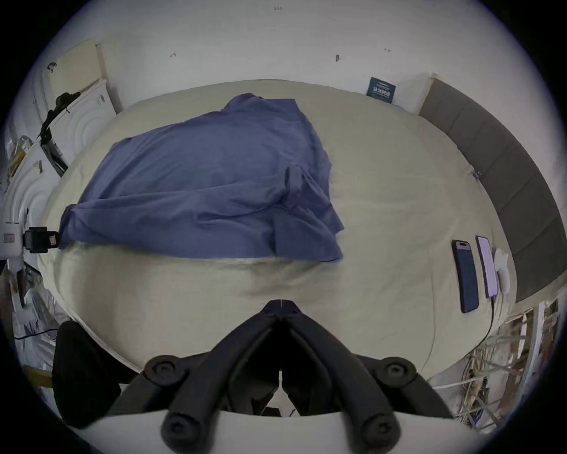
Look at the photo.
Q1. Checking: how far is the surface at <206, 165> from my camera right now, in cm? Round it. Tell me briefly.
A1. In this image, the depth of the surface at <206, 165> is roughly 27 cm.

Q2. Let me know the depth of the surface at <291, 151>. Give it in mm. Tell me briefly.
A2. The surface at <291, 151> is at a depth of 287 mm.

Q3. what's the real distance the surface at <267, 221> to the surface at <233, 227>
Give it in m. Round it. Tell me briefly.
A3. distance from the surface at <267, 221> to the surface at <233, 227> is roughly 0.05 m

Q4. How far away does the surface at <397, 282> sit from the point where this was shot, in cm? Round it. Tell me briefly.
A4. The camera is separated from the surface at <397, 282> by 19 cm.

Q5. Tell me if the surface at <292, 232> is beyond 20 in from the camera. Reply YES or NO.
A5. NO.

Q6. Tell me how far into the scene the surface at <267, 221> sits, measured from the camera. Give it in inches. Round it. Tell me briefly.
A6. Along the camera's viewing axis, the surface at <267, 221> is 9 in out.

